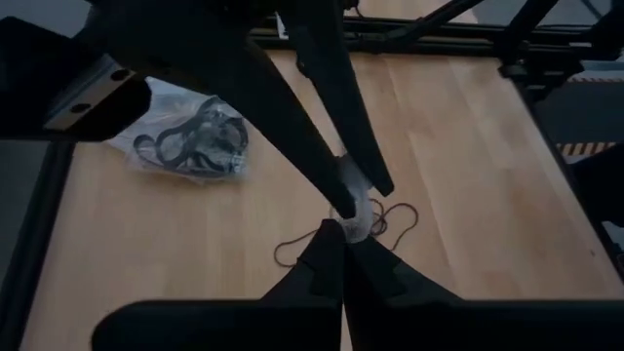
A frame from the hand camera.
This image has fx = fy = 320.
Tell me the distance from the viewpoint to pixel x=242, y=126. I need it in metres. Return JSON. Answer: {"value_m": 0.432}
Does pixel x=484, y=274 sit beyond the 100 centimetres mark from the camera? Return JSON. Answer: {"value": false}
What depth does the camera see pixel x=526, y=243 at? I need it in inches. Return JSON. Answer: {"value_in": 17.1}
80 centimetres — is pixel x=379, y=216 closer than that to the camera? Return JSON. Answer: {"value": true}
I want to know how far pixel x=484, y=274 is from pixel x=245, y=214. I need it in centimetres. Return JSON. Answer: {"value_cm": 31.5}
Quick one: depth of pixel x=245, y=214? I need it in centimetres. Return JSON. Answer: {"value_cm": 39.6}
